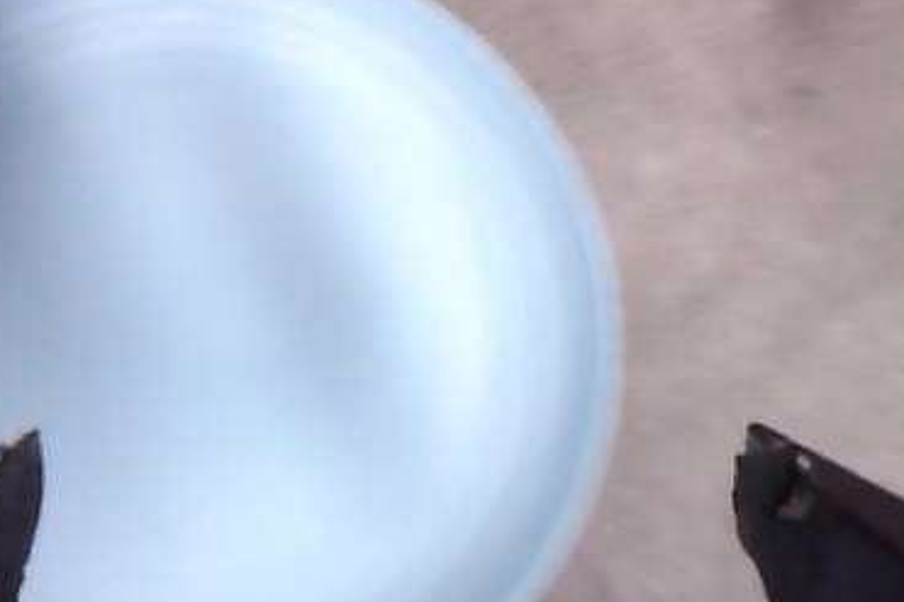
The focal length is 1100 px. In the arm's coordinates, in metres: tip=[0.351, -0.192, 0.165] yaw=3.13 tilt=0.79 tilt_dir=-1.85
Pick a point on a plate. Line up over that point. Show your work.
Plate: at (181, 198)
Where the gripper would land: (233, 588)
Offset right in the picture ≈ -0.020 m
Offset up in the picture ≈ 0.096 m
Picture right, in the arm's axes = (cos(yaw), sin(yaw)) = (cos(3.13), sin(3.13)) = (-1.000, 0.012)
Picture up, in the arm's axes = (-sin(yaw), cos(yaw)) = (-0.012, -1.000)
Move = offset right × picture right + offset up × picture up = -0.020 × (-1.000, 0.012) + 0.096 × (-0.012, -1.000) = (0.019, -0.096) m
Target = tip + move = (0.351, -0.192) + (0.019, -0.096) = (0.370, -0.288) m
Length of the move = √(0.019² + (-0.096)²) = 0.098 m
Lined up already (within 0.02 m)? 0.098 ≥ 0.02, so no
